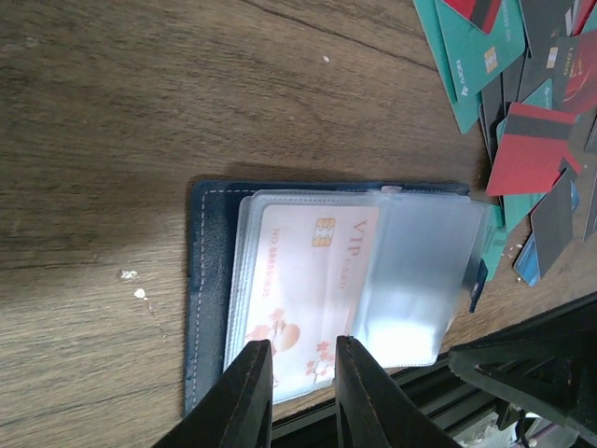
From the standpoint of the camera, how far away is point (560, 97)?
0.756 ft

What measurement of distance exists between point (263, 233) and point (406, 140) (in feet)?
0.290

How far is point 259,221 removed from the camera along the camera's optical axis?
12.4 centimetres

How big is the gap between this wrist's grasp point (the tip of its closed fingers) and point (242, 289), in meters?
0.044

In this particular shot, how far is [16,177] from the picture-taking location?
0.095m

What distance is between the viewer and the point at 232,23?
11.3 centimetres

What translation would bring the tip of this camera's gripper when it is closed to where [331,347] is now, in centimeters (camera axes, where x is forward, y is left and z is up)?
(7.1, -1.3, -2.0)

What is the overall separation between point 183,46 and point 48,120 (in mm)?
42

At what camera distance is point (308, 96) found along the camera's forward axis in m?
0.135

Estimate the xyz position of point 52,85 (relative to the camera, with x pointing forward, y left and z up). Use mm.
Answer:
(93, 64, 37)

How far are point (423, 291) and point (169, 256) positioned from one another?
12.9 centimetres

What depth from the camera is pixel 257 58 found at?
12.0 centimetres

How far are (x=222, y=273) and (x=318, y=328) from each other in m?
0.051

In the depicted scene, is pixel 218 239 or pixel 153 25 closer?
pixel 153 25

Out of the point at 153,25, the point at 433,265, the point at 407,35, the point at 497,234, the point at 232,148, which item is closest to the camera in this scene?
the point at 153,25

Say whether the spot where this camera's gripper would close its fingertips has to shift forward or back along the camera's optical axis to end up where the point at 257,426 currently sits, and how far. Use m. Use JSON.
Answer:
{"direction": "back", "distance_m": 0.022}

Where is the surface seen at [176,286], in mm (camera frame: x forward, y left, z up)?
(130, 45, -21)

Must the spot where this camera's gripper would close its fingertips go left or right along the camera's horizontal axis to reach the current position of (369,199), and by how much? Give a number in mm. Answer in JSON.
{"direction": "right", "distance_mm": 28}

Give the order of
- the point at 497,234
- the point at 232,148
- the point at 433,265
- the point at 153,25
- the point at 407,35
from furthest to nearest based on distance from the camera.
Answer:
the point at 497,234
the point at 433,265
the point at 407,35
the point at 232,148
the point at 153,25

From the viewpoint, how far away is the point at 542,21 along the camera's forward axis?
0.195 meters

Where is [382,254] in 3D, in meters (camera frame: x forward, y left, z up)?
(0.172, -0.038, -0.013)

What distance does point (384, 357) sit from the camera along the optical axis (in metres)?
0.195

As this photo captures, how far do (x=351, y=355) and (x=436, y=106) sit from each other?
14.0 cm

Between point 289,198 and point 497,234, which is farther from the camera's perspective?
point 497,234

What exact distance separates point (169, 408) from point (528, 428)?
457 millimetres

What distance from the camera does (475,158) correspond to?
20.8cm

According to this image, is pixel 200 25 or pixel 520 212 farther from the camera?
pixel 520 212
